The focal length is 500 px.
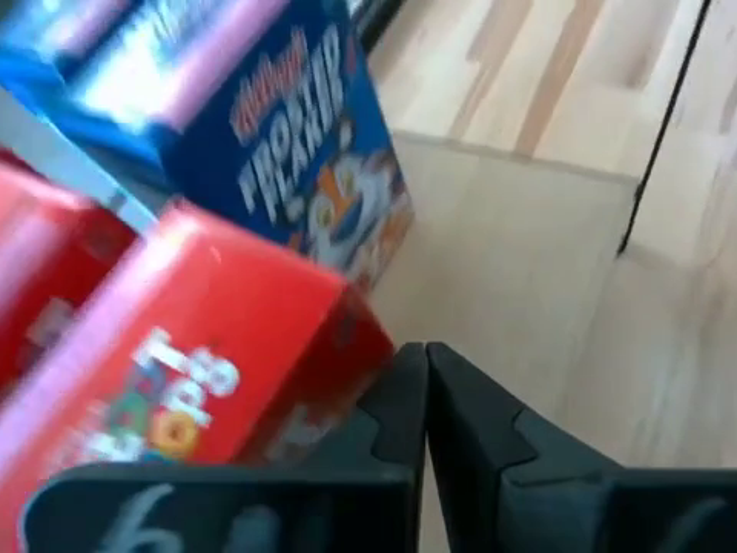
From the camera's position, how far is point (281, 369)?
0.249 ft

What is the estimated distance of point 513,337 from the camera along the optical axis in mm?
187

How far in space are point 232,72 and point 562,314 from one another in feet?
0.462

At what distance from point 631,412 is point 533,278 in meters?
0.072

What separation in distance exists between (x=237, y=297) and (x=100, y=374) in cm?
2.4

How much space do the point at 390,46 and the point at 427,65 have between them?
38 millimetres

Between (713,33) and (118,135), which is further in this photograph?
(713,33)

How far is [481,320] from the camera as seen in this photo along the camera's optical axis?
0.636ft

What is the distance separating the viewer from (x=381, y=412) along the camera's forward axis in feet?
0.234

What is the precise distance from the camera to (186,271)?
8.4 cm

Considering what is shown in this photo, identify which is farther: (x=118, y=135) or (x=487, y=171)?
(x=487, y=171)

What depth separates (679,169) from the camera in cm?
24.9

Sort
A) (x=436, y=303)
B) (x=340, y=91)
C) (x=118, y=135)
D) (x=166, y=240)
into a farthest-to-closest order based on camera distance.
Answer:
(x=436, y=303) → (x=340, y=91) → (x=118, y=135) → (x=166, y=240)

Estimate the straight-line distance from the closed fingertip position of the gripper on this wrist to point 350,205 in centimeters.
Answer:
8.1

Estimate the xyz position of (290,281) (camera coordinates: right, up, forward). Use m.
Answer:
(-0.012, -0.001, 0.081)

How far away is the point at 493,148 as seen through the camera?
0.289m

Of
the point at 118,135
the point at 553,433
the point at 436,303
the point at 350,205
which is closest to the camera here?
the point at 553,433

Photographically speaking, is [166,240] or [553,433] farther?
[166,240]

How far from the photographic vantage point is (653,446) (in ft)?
0.640

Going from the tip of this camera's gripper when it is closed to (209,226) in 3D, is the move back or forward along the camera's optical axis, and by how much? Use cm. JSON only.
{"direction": "back", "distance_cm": 2.2}

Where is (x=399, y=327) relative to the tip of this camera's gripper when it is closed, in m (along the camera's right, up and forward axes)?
(-0.001, -0.001, 0.093)

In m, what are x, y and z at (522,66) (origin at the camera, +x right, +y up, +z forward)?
(0.099, 0.133, 0.314)

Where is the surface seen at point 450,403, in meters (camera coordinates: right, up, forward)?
(0.013, -0.020, 0.079)

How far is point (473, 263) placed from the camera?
20.6cm

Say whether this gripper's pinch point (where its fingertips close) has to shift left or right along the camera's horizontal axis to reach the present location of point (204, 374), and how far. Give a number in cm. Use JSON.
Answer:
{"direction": "left", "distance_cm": 3.9}

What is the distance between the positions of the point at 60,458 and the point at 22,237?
0.048m

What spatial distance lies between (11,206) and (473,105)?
26.5 centimetres
